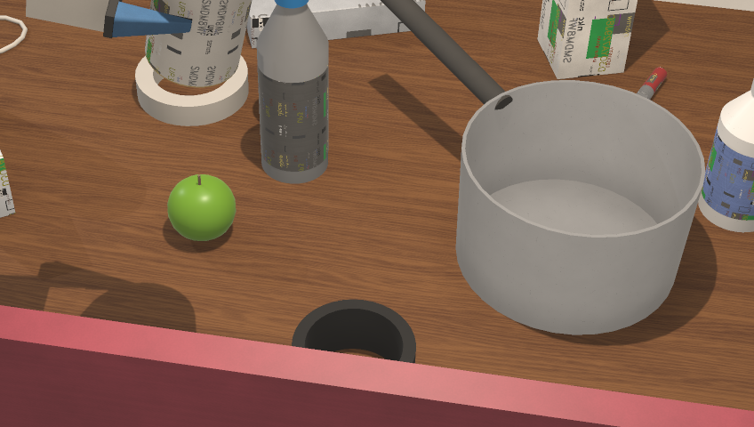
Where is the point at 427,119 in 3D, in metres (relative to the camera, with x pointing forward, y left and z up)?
(1.293, -0.049, 0.092)

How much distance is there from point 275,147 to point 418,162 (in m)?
0.142

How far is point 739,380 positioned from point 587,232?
19.5 cm

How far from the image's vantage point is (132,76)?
4.370 ft

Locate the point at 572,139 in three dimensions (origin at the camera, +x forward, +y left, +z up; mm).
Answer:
(1195, -178, 68)

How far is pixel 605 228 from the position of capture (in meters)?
1.180

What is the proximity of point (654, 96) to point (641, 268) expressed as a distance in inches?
13.14

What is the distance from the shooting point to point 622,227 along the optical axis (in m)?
1.181

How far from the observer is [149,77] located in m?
1.291

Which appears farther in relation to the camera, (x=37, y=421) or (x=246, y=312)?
(x=246, y=312)

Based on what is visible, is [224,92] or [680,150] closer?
[680,150]

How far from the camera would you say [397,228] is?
3.866ft

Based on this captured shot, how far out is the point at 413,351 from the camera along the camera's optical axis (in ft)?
3.306

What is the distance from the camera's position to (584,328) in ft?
3.559

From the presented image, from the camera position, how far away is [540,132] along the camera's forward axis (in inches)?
46.76

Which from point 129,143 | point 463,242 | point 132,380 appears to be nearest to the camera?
point 132,380

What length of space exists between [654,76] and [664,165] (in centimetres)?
20.6
